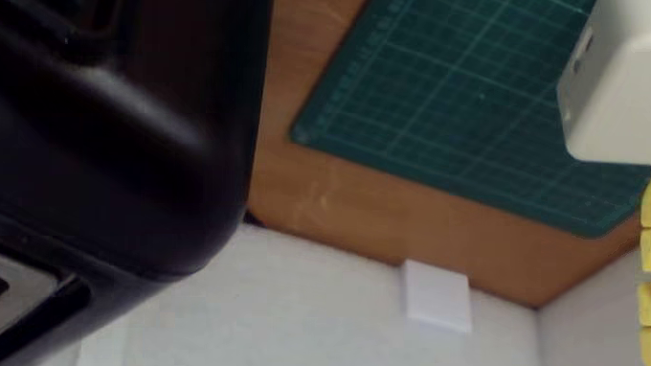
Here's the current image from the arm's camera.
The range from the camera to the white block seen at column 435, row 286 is 76.4 centimetres.
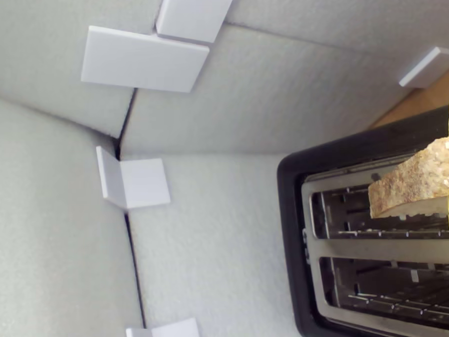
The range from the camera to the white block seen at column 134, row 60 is 41.2 centimetres.
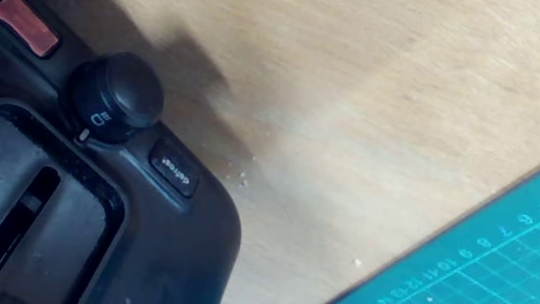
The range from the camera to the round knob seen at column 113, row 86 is 26.7 centimetres.
